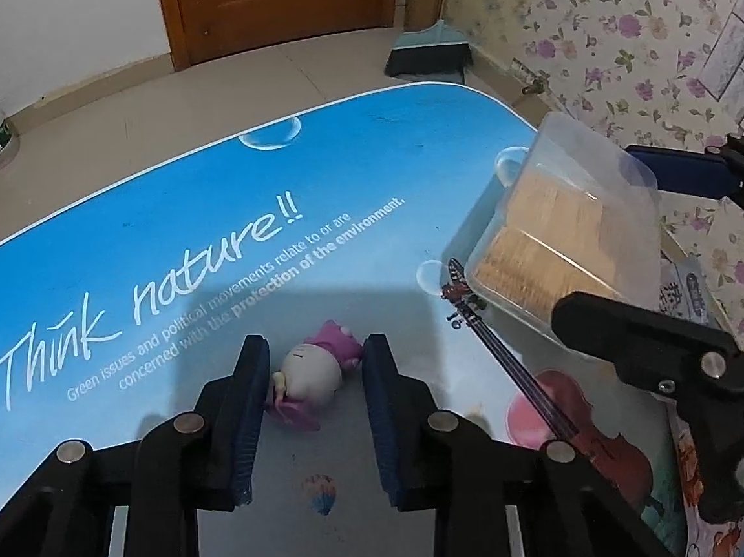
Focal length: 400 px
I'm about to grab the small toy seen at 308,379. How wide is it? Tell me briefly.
The small toy seen at 308,379 is approximately 1.8 cm in width.
